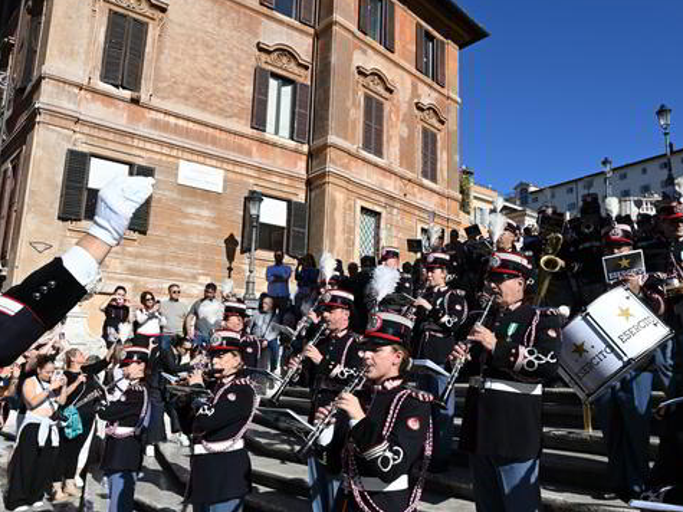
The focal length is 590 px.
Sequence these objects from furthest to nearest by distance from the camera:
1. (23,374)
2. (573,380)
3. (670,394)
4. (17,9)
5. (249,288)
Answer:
(17,9) > (249,288) > (23,374) > (670,394) > (573,380)

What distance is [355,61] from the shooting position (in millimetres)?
23765

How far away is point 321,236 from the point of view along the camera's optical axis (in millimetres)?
21788

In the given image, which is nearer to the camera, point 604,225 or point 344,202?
point 604,225

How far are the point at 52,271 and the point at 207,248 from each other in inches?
729

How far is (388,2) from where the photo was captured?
85.8 ft

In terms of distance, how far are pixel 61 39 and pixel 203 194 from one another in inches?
248

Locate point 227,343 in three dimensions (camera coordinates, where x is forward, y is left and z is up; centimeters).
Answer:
(582, 111, -86)

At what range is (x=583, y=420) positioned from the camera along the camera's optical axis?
7.01m

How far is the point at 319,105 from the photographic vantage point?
23.2 metres

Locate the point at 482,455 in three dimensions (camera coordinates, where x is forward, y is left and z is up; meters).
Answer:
(4.66, -1.13, -1.60)

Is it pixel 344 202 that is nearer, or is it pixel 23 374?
pixel 23 374

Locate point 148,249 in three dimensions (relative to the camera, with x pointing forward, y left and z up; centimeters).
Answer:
(1899, 615, 21)

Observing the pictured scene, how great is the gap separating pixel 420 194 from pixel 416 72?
19.0 ft

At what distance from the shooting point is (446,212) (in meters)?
27.4

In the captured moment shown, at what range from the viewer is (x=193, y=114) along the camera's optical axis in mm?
20525

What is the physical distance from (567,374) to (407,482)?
4.29ft

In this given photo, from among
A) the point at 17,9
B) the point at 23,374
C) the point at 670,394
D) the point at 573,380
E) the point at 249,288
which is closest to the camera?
the point at 573,380

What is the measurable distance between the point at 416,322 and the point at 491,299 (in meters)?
4.69

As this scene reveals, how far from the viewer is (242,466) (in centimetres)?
522

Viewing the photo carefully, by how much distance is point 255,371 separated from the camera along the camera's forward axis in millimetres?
5841

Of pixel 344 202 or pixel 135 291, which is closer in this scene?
pixel 135 291

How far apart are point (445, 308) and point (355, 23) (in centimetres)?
1888
